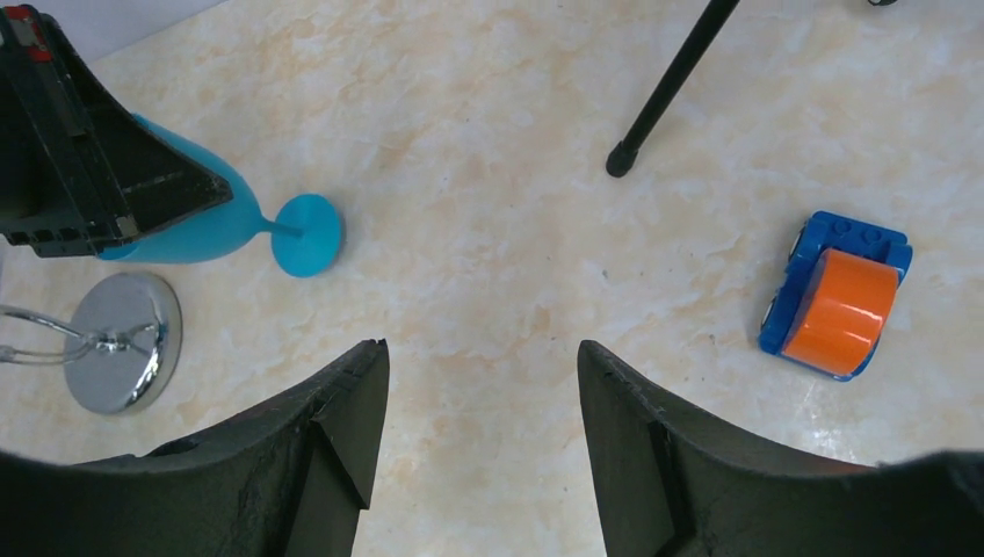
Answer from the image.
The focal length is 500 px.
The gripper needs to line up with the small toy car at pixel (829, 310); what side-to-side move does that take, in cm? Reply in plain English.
About 17.3 centimeters to the right.

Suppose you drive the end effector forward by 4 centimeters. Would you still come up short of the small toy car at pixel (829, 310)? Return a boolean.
True

